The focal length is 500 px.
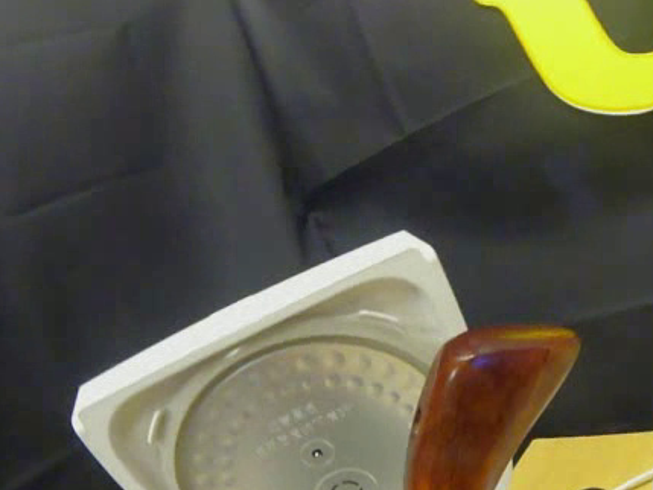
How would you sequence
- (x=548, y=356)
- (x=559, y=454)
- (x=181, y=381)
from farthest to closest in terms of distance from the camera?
(x=559, y=454)
(x=181, y=381)
(x=548, y=356)

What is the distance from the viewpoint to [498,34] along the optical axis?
60.0 cm

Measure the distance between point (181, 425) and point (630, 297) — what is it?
22.47 inches

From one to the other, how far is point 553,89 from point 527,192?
16.8 centimetres

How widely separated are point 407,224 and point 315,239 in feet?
0.69

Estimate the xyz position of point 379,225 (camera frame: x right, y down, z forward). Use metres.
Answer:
(0.087, -0.036, 0.807)

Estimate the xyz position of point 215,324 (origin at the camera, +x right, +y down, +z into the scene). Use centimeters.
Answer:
(-6.3, 4.8, 26.5)

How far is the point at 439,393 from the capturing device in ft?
0.28

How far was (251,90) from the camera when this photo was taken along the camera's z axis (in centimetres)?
89.7

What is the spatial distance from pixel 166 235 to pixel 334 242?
11.98 inches

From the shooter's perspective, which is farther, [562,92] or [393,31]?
[393,31]

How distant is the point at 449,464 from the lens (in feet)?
0.28

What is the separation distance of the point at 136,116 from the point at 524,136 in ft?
2.23

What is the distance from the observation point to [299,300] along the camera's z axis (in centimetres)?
25.8

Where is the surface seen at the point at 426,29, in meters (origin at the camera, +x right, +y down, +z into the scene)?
(0.133, -0.382, 0.679)

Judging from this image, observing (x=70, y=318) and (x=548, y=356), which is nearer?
(x=548, y=356)

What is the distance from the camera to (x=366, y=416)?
279 millimetres

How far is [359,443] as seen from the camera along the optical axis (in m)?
0.28

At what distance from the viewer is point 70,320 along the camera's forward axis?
74.4 centimetres

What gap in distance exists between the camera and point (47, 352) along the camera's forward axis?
2.346 ft

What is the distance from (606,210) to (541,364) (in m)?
0.58

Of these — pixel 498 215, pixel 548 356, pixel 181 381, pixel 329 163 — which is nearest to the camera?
pixel 548 356

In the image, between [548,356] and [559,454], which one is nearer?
[548,356]
